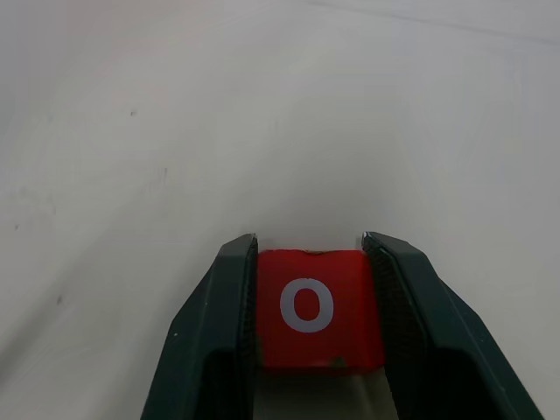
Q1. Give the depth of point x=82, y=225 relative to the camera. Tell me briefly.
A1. The depth is 10.5 cm.

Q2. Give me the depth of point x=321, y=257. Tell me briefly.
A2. 9.1 cm, roughly.

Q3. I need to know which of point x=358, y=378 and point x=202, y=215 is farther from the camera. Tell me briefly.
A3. Point x=202, y=215, by depth.

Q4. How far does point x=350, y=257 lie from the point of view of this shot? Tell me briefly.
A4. 9.2 cm or so.

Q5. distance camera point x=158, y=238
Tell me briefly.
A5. The depth is 10.3 cm.

